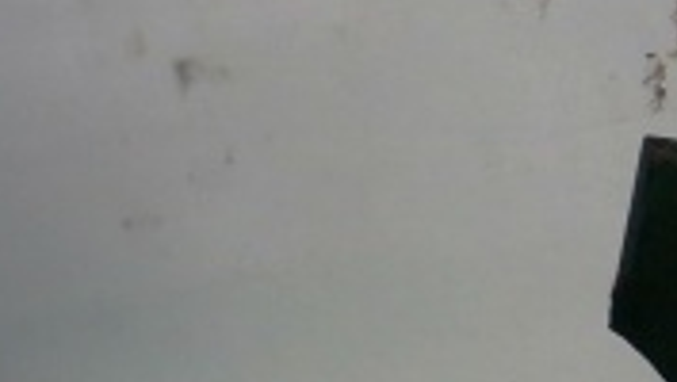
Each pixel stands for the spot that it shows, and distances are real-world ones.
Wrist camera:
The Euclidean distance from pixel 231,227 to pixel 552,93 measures 8.8 centimetres.
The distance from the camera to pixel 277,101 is 21.2 centimetres.
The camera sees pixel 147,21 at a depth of 20.1 centimetres.
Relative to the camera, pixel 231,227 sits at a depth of 21.9 centimetres.
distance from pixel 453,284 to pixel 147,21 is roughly 10.6 centimetres
